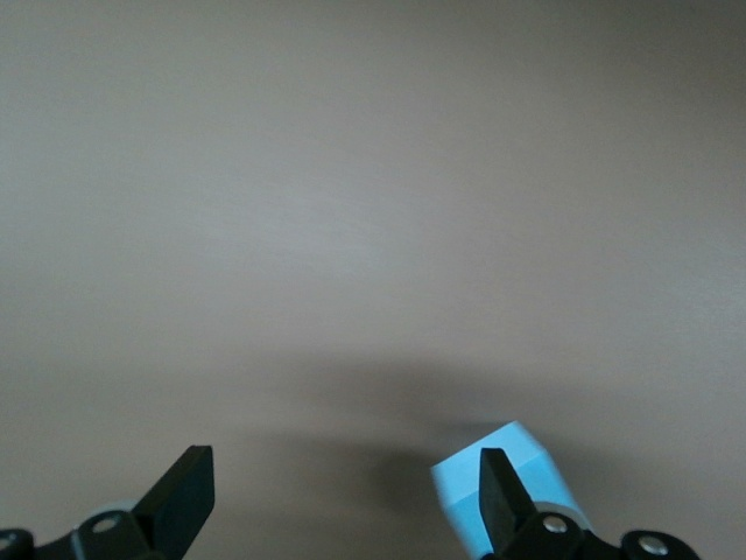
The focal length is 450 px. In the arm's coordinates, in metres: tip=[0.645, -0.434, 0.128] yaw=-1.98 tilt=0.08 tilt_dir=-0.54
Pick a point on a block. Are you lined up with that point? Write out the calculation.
Block: at (525, 459)
Going straight down, the gripper lands at: (359, 374)
Error right in the picture ≈ 0.100 m
Error up in the picture ≈ -0.048 m
Picture right, in the arm's axes = (cos(yaw), sin(yaw)) = (cos(-1.98), sin(-1.98)) = (-0.398, -0.917)
Picture up, in the arm's axes = (-sin(yaw), cos(yaw)) = (0.917, -0.398)
Move = error right * picture right + error up * picture up = 0.100 * (-0.398, -0.917) + (-0.048) * (0.917, -0.398) = (-0.084, -0.073) m
Goal = tip + move = (0.645, -0.434) + (-0.084, -0.073) = (0.561, -0.507) m
Length of the move = sqrt((-0.084)^2 + (-0.073)^2) = 0.111 m
Lined up (within 0.02 m)? 0.111 >= 0.02, so no
